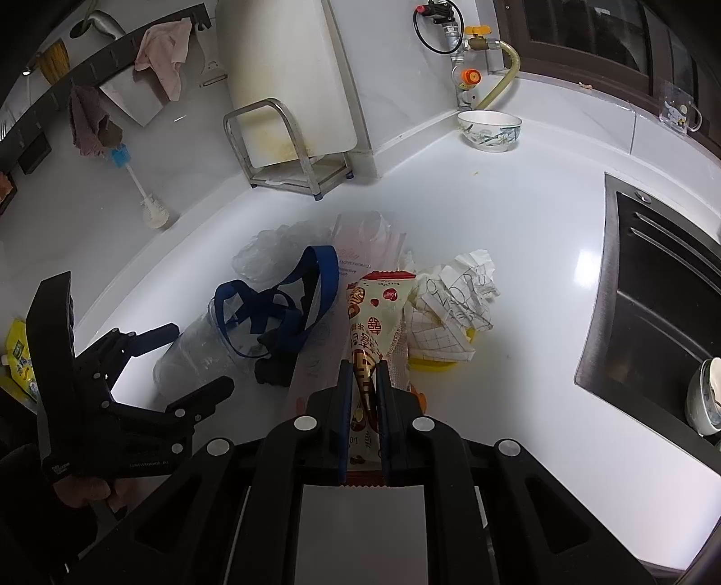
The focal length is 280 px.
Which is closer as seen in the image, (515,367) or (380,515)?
(380,515)

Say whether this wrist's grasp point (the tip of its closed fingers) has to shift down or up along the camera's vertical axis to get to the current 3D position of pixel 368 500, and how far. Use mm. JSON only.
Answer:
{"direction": "down", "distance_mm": 84}

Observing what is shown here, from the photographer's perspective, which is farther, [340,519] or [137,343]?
[137,343]

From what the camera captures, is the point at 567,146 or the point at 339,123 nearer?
the point at 339,123

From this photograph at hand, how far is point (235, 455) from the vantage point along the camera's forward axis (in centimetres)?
6.3

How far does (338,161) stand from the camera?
0.395m

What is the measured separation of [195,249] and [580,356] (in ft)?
1.702

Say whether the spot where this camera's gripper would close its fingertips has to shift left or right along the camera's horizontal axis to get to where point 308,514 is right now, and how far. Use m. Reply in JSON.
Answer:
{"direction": "left", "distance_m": 0.036}

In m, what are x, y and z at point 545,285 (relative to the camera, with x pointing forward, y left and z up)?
(0.208, -0.164, 0.019)

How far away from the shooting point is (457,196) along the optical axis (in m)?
0.317

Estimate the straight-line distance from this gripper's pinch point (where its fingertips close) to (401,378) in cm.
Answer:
2.7

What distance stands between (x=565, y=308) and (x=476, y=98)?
1.534 feet

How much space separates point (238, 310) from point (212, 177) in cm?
34.2

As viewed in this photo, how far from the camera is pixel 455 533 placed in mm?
39

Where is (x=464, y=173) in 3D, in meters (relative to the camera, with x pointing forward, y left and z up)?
(0.354, -0.150, 0.197)

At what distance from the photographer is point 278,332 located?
8.21 inches

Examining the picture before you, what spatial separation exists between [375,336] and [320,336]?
0.062m

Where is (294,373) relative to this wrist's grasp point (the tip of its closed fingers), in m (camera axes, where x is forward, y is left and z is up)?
(0.061, 0.049, -0.011)

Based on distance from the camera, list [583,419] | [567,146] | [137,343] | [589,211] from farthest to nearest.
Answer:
[567,146], [589,211], [137,343], [583,419]

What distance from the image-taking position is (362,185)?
384mm

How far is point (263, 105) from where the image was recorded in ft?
0.921

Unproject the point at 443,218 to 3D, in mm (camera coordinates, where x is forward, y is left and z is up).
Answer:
(294, -93, 101)

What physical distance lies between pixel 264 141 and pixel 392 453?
46.0 centimetres

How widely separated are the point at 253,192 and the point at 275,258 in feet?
0.929

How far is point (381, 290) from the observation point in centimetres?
14.6

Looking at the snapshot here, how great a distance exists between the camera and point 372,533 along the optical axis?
127 mm

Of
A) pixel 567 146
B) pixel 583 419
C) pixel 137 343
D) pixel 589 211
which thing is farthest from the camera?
pixel 567 146
